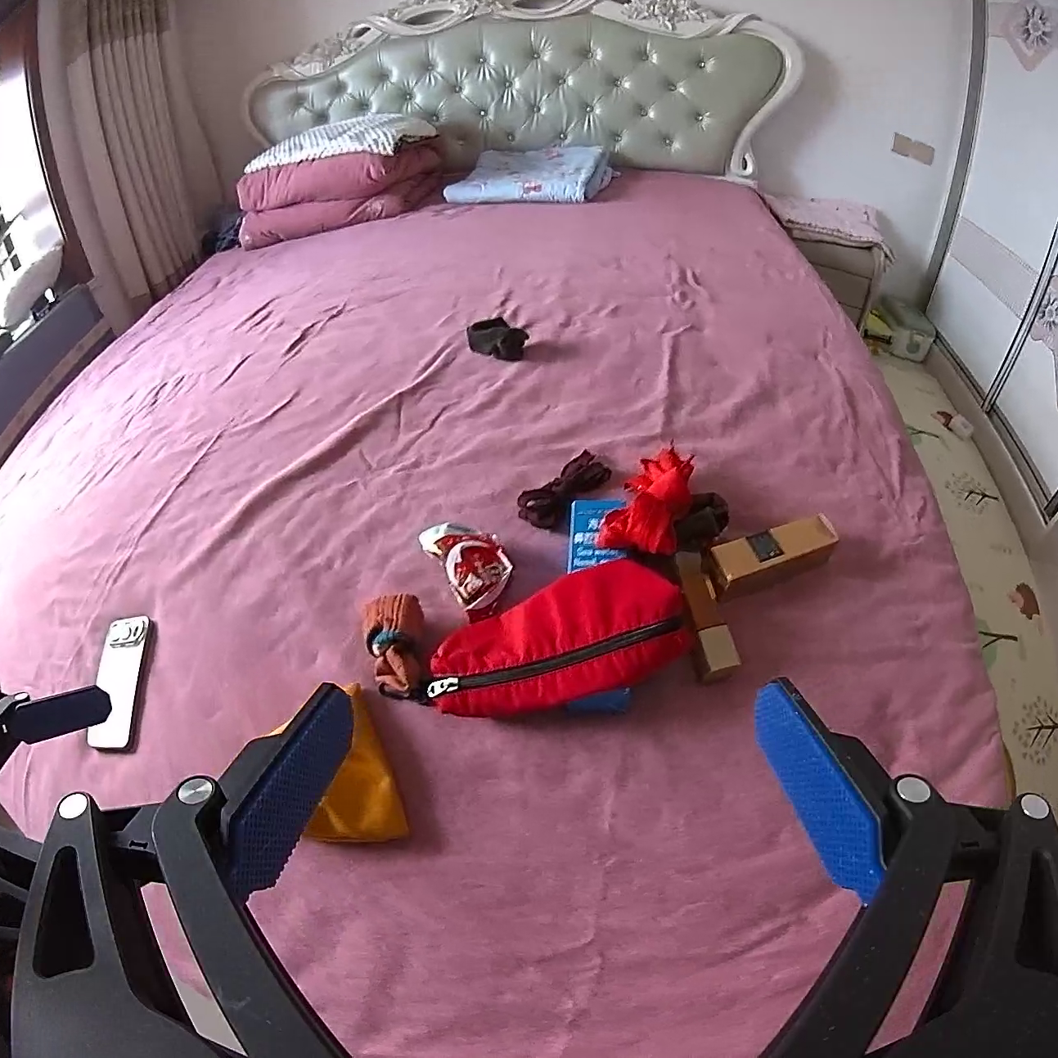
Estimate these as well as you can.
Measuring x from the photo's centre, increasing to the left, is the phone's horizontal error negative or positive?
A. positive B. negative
A
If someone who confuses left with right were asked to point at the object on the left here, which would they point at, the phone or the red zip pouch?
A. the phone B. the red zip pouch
B
